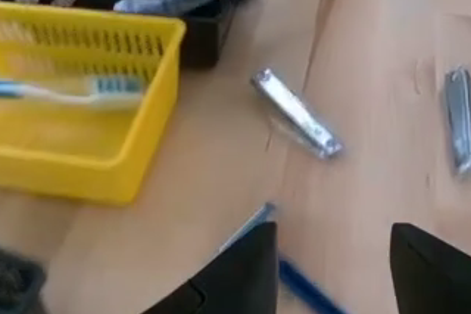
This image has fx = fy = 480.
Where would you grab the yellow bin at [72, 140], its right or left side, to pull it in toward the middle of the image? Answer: right
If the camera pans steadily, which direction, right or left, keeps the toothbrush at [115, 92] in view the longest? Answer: left
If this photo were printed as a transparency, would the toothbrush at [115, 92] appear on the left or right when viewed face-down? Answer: right
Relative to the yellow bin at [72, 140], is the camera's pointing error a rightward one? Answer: yes
